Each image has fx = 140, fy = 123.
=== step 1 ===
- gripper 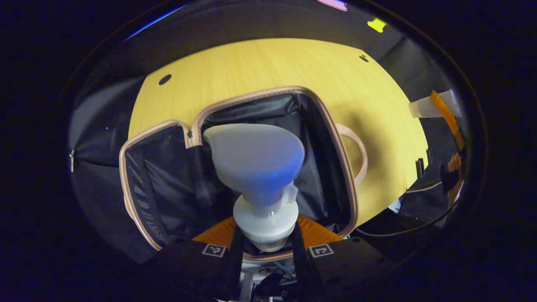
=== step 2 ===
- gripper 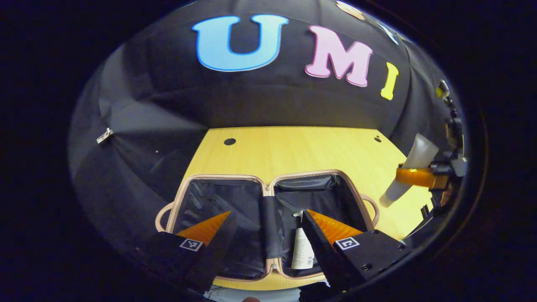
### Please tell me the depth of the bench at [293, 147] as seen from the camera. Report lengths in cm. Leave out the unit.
53.5

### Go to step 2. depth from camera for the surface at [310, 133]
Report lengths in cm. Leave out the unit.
61.9

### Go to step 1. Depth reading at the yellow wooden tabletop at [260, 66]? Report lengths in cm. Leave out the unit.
26.5

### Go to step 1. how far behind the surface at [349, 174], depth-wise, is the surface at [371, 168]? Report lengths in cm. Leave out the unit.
7.0

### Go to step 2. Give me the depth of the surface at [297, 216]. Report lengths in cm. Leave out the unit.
29.3

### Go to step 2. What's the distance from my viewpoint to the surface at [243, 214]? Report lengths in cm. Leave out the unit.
28.8

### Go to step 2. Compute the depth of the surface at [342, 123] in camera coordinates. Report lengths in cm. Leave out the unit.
61.6

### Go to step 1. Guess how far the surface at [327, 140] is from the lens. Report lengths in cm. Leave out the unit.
20.3

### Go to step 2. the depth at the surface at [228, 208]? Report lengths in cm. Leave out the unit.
30.0

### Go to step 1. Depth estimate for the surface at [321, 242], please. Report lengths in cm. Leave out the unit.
7.6

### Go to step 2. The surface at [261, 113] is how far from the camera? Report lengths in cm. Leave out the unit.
55.4

